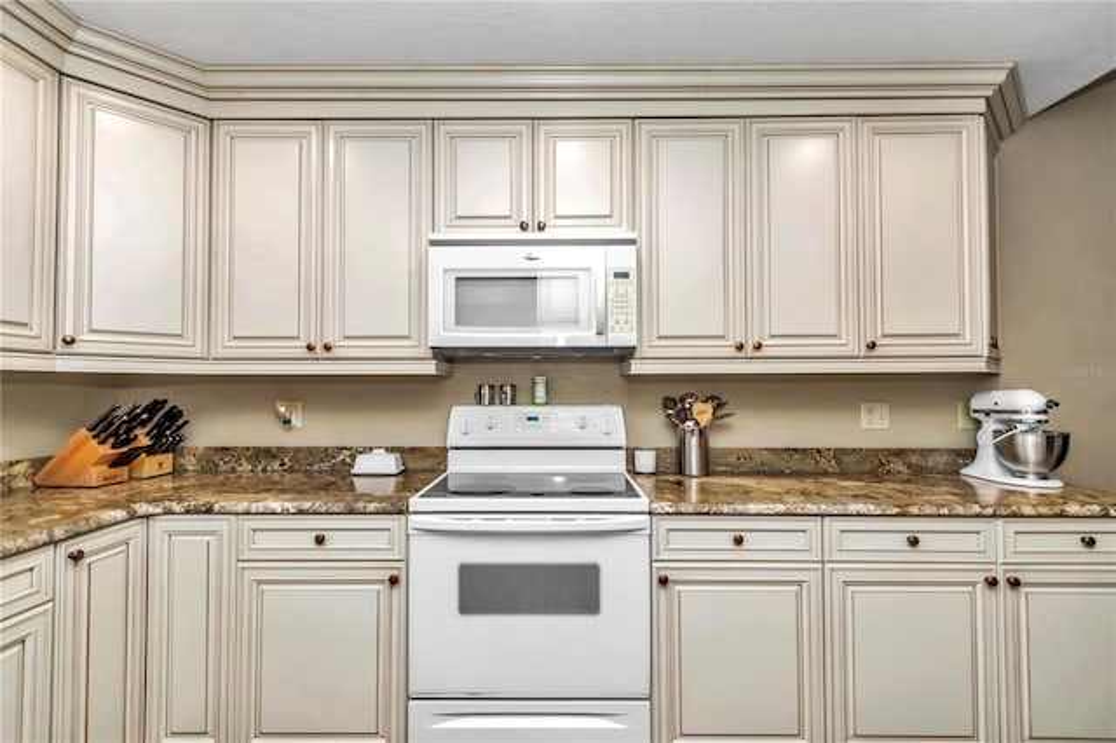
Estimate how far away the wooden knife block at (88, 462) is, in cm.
199.4
